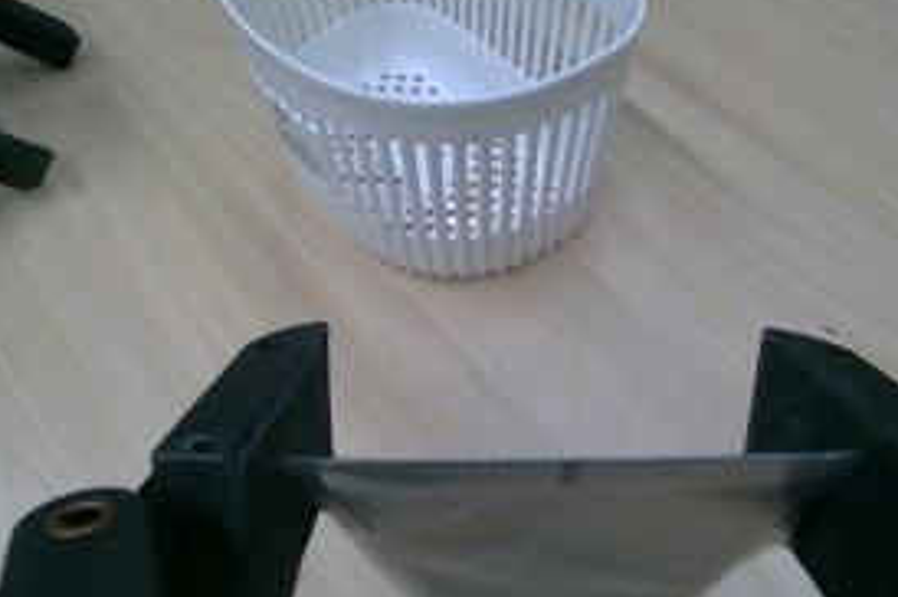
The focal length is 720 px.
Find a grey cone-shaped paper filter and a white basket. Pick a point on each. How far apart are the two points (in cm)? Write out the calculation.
Grey cone-shaped paper filter: pixel (552, 555), depth ≈ 7.6 cm
White basket: pixel (440, 34), depth ≈ 33.8 cm
Difference in the image plane ≈ 16.2 cm
Depth difference = 33.8 − 7.6 = 26.2 cm
Total distance = √(difference in the image plane² + depth difference²) = √(16.2² + 26.2²) = 30.8 cm
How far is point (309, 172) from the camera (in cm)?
26.9
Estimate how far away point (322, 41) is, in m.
0.33
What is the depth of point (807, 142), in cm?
33.0
